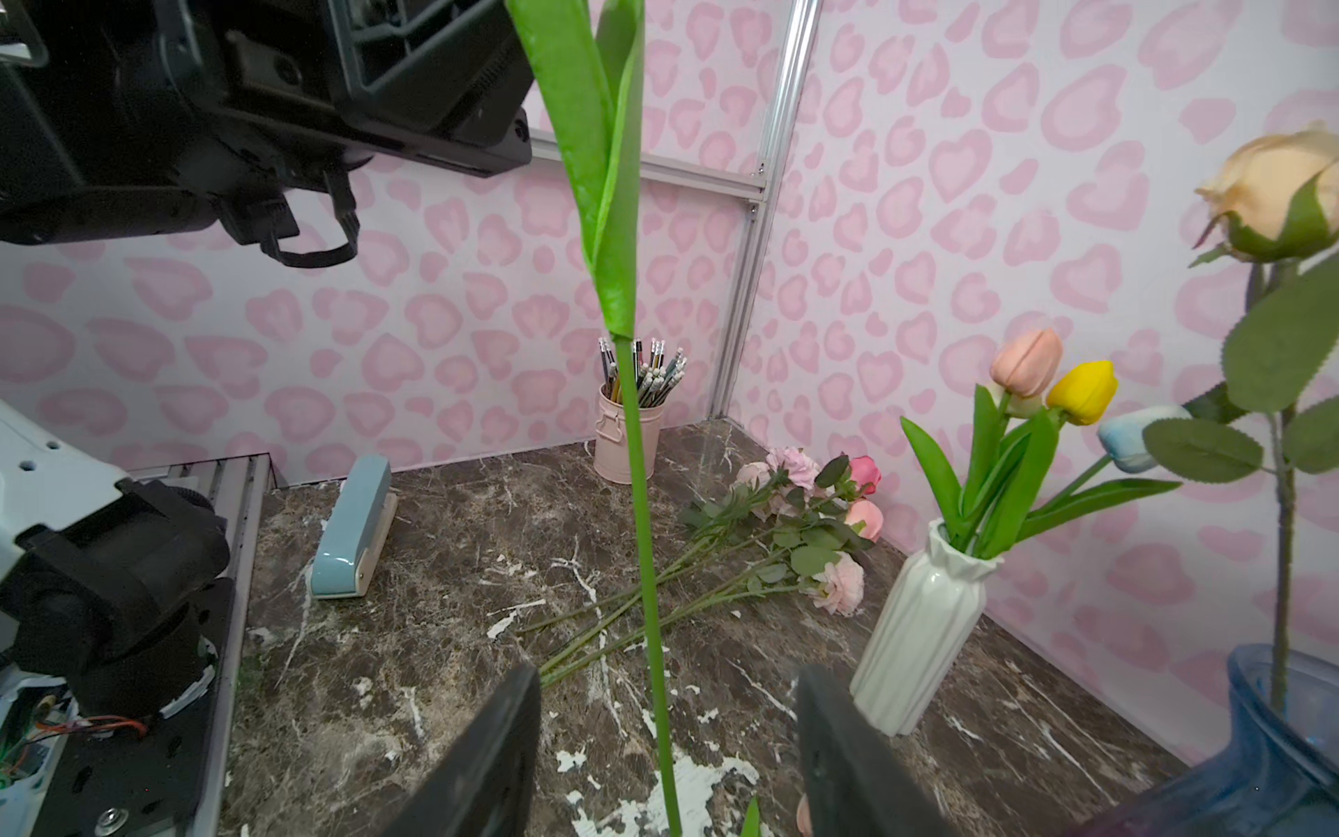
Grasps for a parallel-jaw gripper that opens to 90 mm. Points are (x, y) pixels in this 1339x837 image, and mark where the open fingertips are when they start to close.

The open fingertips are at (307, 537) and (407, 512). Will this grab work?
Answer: Yes

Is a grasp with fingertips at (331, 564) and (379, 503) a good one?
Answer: No

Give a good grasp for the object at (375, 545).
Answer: [[319, 528], [399, 520]]

